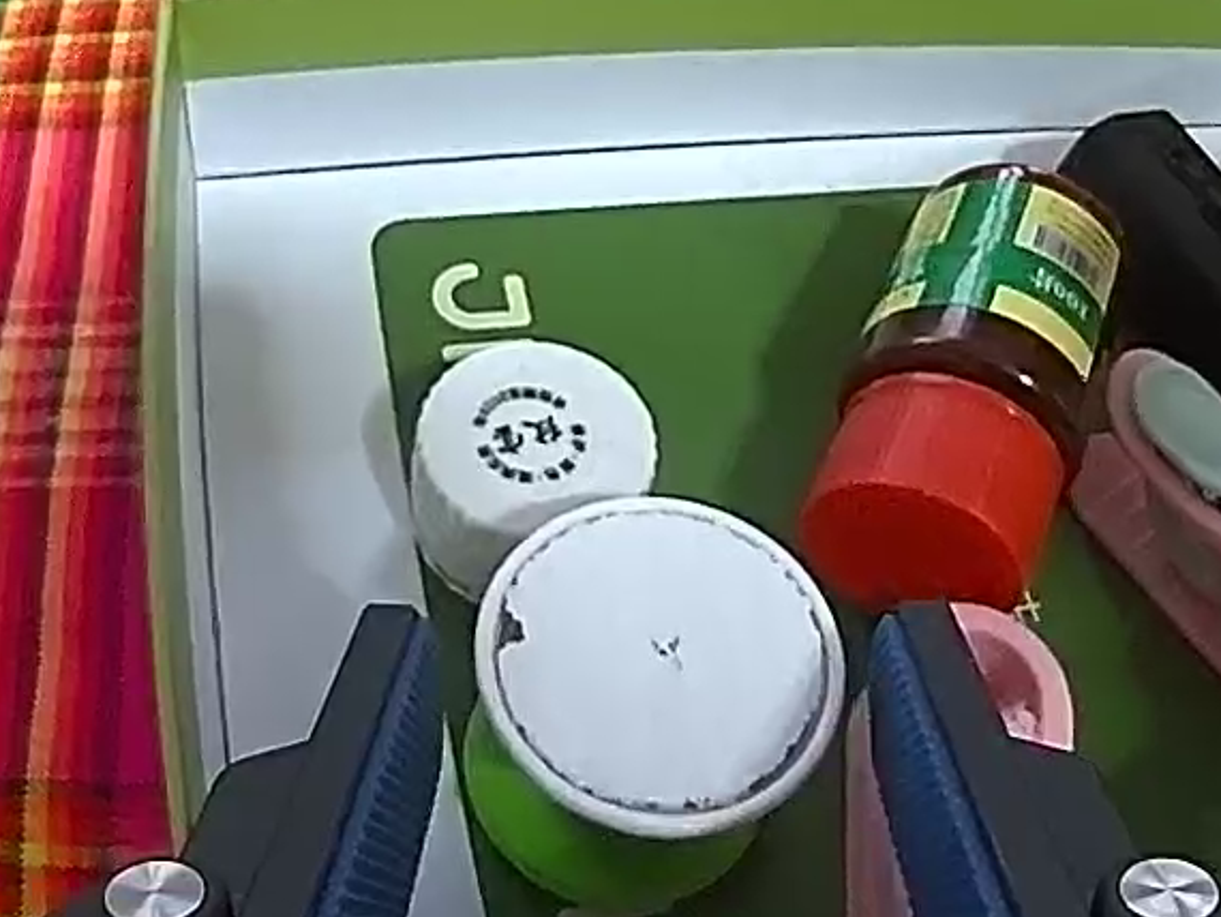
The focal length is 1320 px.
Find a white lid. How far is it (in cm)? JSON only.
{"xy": [654, 656], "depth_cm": 11.6}
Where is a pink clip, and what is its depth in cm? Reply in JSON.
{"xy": [1189, 549], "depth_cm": 15.6}
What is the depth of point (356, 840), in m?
0.09
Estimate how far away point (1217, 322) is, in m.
0.18
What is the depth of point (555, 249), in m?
0.19
